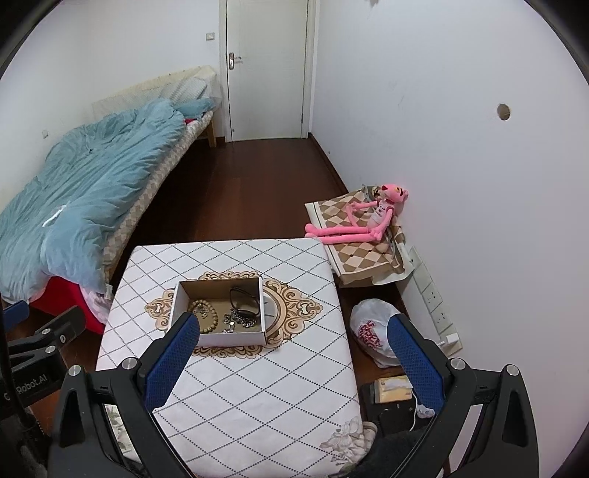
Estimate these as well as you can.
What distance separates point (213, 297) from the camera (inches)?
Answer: 18.5 inches
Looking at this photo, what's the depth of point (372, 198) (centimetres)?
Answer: 101.3 centimetres
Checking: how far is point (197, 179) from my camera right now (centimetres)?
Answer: 169.5 centimetres
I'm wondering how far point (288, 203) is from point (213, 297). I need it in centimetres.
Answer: 110.4 centimetres
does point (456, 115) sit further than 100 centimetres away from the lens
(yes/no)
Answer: no
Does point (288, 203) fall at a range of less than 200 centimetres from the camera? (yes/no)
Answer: yes
